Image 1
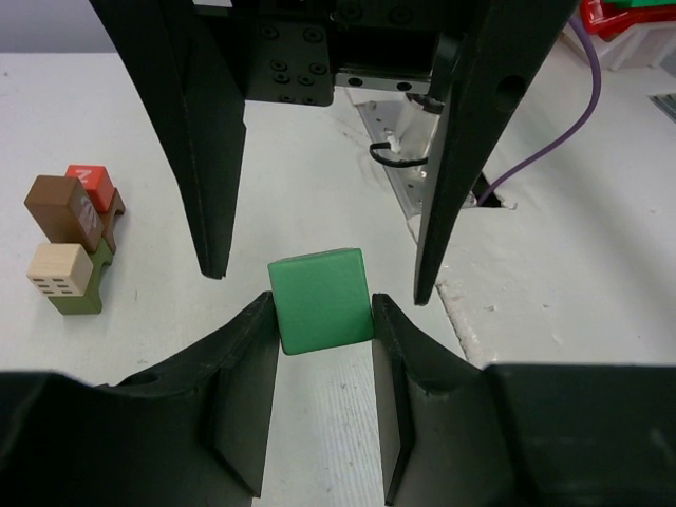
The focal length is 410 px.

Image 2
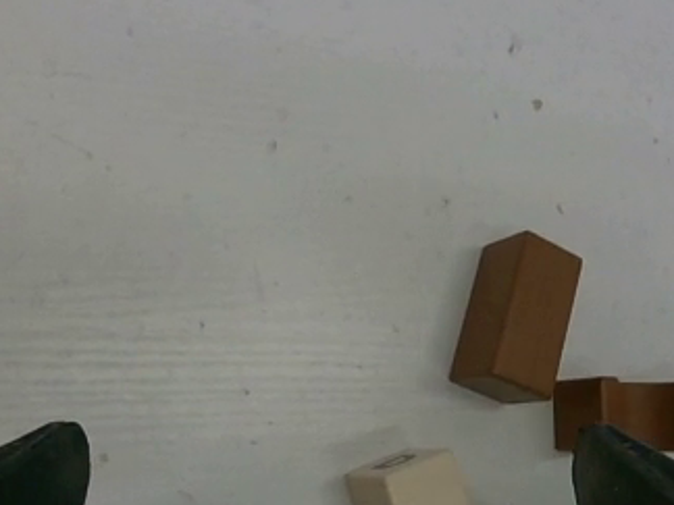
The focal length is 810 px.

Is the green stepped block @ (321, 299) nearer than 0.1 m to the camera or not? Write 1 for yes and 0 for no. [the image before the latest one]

0

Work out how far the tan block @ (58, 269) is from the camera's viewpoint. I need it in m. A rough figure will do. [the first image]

I'd say 0.30 m.

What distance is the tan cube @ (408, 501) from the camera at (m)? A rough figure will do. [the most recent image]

Roughly 0.27 m from the viewpoint.

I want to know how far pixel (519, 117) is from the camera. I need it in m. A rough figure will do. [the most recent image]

0.36 m, roughly.

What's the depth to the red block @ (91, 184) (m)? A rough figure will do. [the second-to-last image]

It's about 0.35 m away.

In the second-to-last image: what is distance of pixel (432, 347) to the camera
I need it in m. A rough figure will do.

Somewhere near 0.09 m.

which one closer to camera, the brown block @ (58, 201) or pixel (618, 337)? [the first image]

the brown block @ (58, 201)

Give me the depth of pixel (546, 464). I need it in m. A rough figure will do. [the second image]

Maybe 0.33 m.

